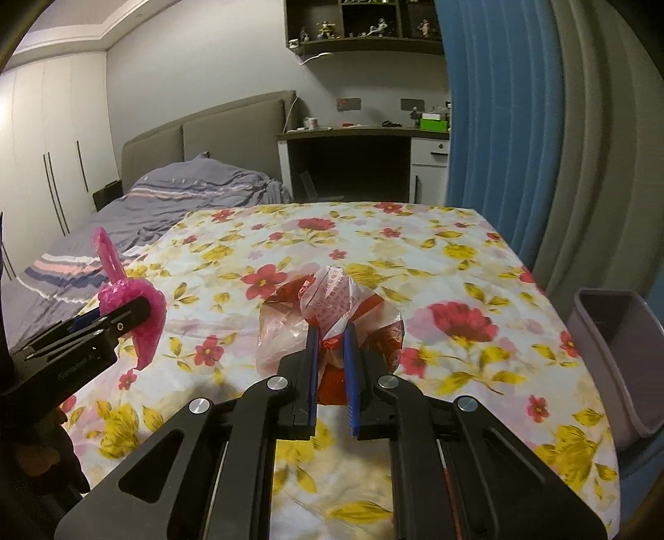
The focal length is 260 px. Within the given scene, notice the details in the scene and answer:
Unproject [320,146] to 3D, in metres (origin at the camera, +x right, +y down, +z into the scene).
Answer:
(-0.064, -0.795, 1.486)

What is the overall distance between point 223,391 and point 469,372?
235mm

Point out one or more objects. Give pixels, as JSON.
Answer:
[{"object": "grey bin", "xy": [614, 353]}]

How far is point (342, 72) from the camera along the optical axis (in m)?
1.41

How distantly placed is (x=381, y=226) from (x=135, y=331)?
1.453 ft

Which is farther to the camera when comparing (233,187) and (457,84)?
(233,187)

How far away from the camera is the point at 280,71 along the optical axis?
1.43 m

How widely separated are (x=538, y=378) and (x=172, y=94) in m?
2.68

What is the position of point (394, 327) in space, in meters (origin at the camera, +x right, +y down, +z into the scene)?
(0.033, 0.028, 0.128)

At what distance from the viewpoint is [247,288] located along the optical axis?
34.7 centimetres

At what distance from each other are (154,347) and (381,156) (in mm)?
1474

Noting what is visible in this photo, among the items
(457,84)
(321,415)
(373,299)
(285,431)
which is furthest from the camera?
(457,84)

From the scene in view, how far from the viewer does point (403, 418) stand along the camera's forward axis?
0.203 feet

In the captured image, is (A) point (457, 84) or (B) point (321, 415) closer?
(B) point (321, 415)

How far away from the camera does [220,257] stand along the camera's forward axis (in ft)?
1.42

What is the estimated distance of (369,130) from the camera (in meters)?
1.18

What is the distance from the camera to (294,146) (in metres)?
1.34

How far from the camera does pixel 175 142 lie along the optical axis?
1.59 metres
